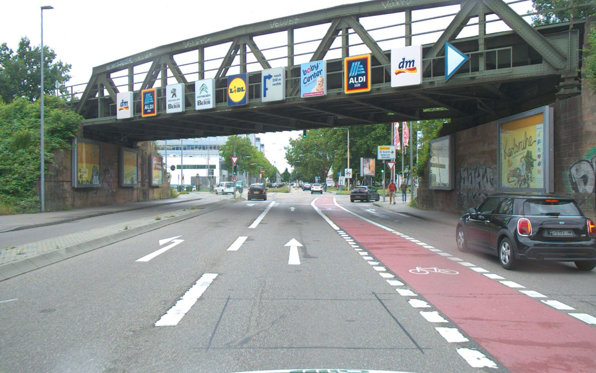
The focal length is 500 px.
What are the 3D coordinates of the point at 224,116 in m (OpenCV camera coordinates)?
(-4.41, -3.55, 28.06)

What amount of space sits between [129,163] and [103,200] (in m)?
5.71

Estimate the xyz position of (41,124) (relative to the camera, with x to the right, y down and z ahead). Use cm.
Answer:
(-1597, -341, 3061)

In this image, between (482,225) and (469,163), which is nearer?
(482,225)

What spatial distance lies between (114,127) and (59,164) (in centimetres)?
504

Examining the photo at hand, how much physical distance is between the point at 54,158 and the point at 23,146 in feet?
6.53

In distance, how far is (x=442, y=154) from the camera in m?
28.1

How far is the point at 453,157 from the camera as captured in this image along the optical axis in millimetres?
26662

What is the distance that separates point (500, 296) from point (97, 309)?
17.7 feet

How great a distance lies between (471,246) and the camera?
11.7 meters

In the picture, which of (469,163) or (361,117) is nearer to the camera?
(469,163)

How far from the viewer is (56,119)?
1152 inches

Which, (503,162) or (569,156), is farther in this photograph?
(503,162)

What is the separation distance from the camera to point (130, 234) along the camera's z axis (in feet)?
45.3

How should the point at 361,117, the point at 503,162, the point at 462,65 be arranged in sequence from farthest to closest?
the point at 361,117
the point at 503,162
the point at 462,65

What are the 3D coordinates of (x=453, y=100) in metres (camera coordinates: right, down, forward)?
(7.24, -3.81, 24.11)

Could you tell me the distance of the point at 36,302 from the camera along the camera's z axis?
635cm

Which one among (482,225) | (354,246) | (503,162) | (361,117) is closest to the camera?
(482,225)

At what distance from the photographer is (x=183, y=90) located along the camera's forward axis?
26853 millimetres

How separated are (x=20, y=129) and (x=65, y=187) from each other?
16.4 ft

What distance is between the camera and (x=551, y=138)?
1667 cm

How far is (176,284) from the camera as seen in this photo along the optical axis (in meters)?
7.69

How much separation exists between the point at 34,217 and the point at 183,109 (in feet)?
28.7
